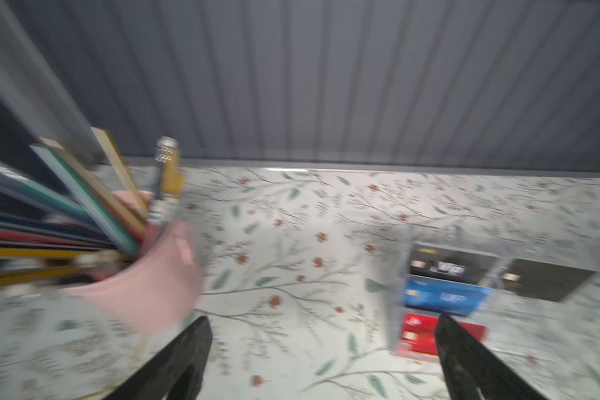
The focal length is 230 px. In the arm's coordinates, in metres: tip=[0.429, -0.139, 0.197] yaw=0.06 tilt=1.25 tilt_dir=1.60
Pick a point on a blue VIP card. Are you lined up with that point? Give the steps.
Blue VIP card: pixel (429, 294)
Where the gripper would land, going straight down: (305, 390)
Offset right in the picture ≈ 0.130 m
Offset up in the picture ≈ 0.071 m
Picture right, in the arm's axes = (cos(yaw), sin(yaw)) = (cos(0.06), sin(0.06)) = (0.998, 0.060)
Picture up, in the arm's axes = (-sin(yaw), cos(yaw)) = (-0.060, 0.998)
Move = offset right * picture right + offset up * picture up = 0.130 * (0.998, 0.060) + 0.071 * (-0.060, 0.998) = (0.125, 0.079) m
New position = tip + move = (0.429, -0.139) + (0.125, 0.079) = (0.554, -0.060) m
Length of the move = sqrt(0.125^2 + 0.079^2) = 0.148 m
Lined up (within 0.02 m)? 0.148 >= 0.02, so no
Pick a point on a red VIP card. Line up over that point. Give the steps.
Red VIP card: pixel (418, 325)
Where the gripper would land, going straight down: (305, 390)
Offset right in the picture ≈ 0.117 m
Offset up in the picture ≈ 0.047 m
Picture right, in the arm's axes = (cos(yaw), sin(yaw)) = (cos(0.06), sin(0.06)) = (0.998, 0.060)
Picture up, in the arm's axes = (-sin(yaw), cos(yaw)) = (-0.060, 0.998)
Move = offset right * picture right + offset up * picture up = 0.117 * (0.998, 0.060) + 0.047 * (-0.060, 0.998) = (0.114, 0.054) m
New position = tip + move = (0.429, -0.139) + (0.114, 0.054) = (0.543, -0.085) m
Length of the move = sqrt(0.114^2 + 0.054^2) = 0.126 m
Lined up before moving (within 0.02 m)? 0.126 >= 0.02, so no
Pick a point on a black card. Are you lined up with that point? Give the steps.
Black card: pixel (541, 280)
Where the gripper would land, going straight down: (305, 390)
Offset right in the picture ≈ 0.250 m
Offset up in the picture ≈ 0.080 m
Picture right, in the arm's axes = (cos(yaw), sin(yaw)) = (cos(0.06), sin(0.06)) = (0.998, 0.060)
Picture up, in the arm's axes = (-sin(yaw), cos(yaw)) = (-0.060, 0.998)
Move = offset right * picture right + offset up * picture up = 0.250 * (0.998, 0.060) + 0.080 * (-0.060, 0.998) = (0.245, 0.095) m
New position = tip + move = (0.429, -0.139) + (0.245, 0.095) = (0.674, -0.044) m
Length of the move = sqrt(0.245^2 + 0.095^2) = 0.263 m
Lined up (within 0.02 m)? 0.263 >= 0.02, so no
